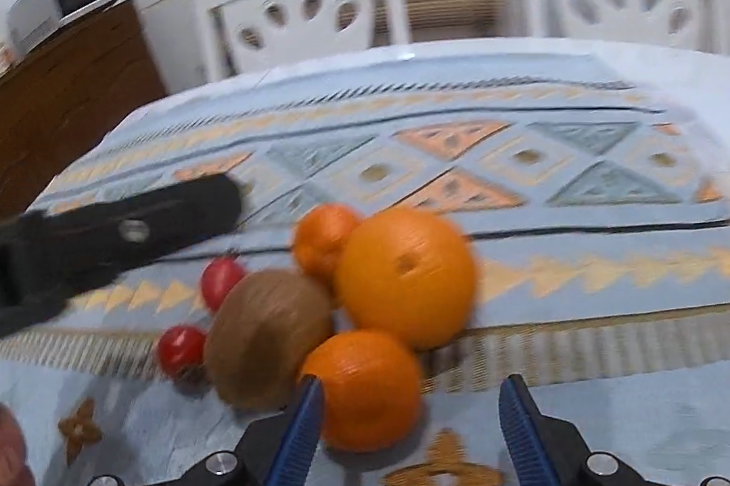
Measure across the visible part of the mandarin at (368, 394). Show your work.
Real size ≈ 4.5 cm
Opposite edges: (345, 331), (388, 448)
Size in pixels = √((388 - 345)² + (448 - 331)²) = 125 px
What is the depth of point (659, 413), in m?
0.141
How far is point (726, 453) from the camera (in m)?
0.121
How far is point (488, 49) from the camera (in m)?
0.442
